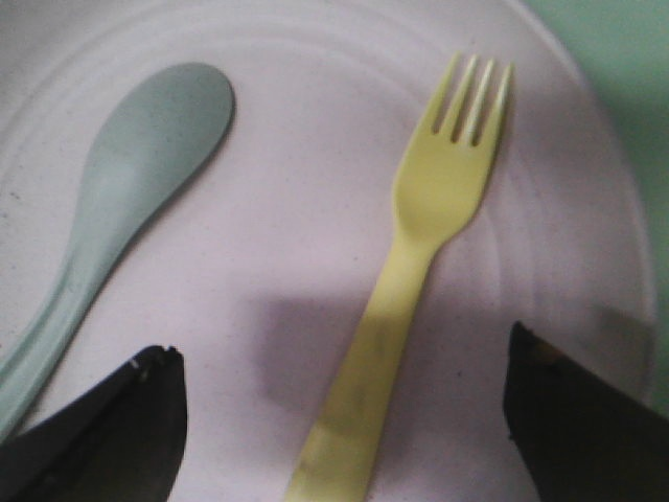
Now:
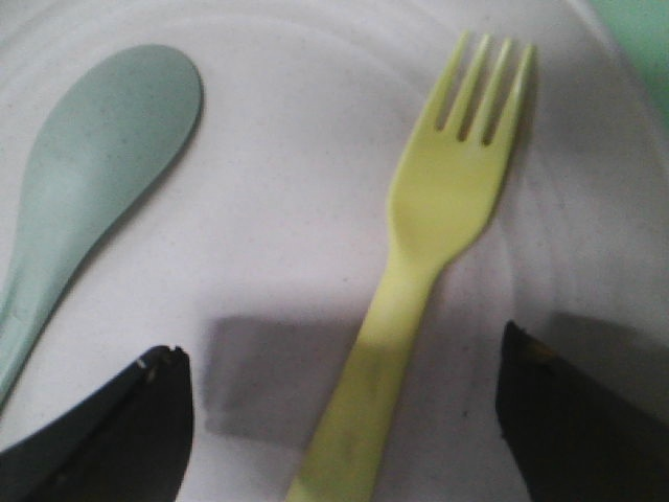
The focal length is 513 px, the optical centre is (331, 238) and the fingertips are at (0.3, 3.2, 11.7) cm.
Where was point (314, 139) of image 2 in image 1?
[328, 141]
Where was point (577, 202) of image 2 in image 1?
[550, 193]
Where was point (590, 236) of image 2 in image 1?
[561, 222]
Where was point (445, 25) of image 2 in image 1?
[439, 48]
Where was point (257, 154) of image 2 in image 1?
[280, 153]
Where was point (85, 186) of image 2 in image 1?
[135, 176]
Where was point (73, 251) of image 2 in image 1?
[123, 232]
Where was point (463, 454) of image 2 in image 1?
[458, 409]
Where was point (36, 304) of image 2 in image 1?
[88, 279]
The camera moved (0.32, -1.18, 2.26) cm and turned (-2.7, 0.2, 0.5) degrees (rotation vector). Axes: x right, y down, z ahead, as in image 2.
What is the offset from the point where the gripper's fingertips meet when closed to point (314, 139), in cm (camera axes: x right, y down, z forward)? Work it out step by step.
In image 1: (328, 141)
Lens distortion: small
Corrected for the turn = (328, 141) rotated by (2.7, -0.2, -0.5) degrees = (325, 116)
Shift in y = 116 − 139 = -23 px
Pixels from centre = 116 − 238 = -122 px
Depth = (focal length × move down − pixels from centre × move ahead) ÷ shift = (513 × (-1.18) − (-122) × 2.26) ÷ (-23) = (-605.34 − (-275.72)) ÷ (-23) = -329.62 ÷ (-23) = 14.3 cm
Right of the camera = (x − centre x) × depth ÷ focal length = (314 − 331) × 14.3 ÷ 513 = -0.5 cm
Down from the camera = (y − centre y) × depth ÷ focal length = (139 − 238) × 14.3 ÷ 513 = -2.8 cm
Offset = (right, down, depth) − fingertips = (-0.5, -2.8, 14.3) − (0.3, 3.2, 11.7) = (-0.8, -6.0, 2.6) cm
Is that point where the fingertips would close? no
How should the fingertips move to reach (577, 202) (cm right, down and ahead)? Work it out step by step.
In image 1: (550, 193)
Lens distortion: small
Corrected for the turn = (550, 193) rotated by (2.7, -0.2, -0.5) degrees = (549, 167)
Shift in y = 167 − 202 = -35 px
Pixels from centre = 167 − 238 = -71 px
Depth = (focal length × move down − pixels from centre × move ahead) ÷ shift = (513 × (-1.18) − (-71) × 2.26) ÷ (-35) = (-605.34 − (-160.46)) ÷ (-35) = -444.88 ÷ (-35) = 12.7 cm
Right of the camera = (x − centre x) × depth ÷ focal length = (577 − 331) × 12.7 ÷ 513 = 6.1 cm
Down from the camera = (y − centre y) × depth ÷ focal length = (202 − 238) × 12.7 ÷ 513 = -0.9 cm
Offset = (right, down, depth) − fingertips = (6.1, -0.9, 12.7) − (0.3, 3.2, 11.7) = (5.8, -4.1, 1.0) cm
Is that point where the fingertips would close? no
